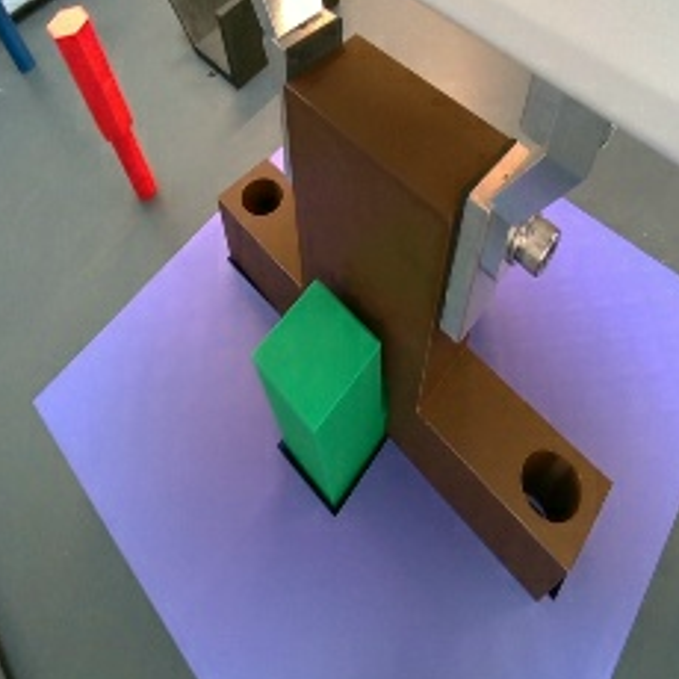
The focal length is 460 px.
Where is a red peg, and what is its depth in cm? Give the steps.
Pixel: (72, 30)
Opposite edges: (92, 111), (121, 97)
Apparent size = √((121 − 92)² + (111 − 97)²) = 32 px
Real size ≈ 1.8 cm
Distance = focal length × real size / apparent size = 460 × 1.8 / 32 = 25.9 cm
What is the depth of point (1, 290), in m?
0.309
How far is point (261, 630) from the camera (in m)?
0.166
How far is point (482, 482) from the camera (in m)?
0.161
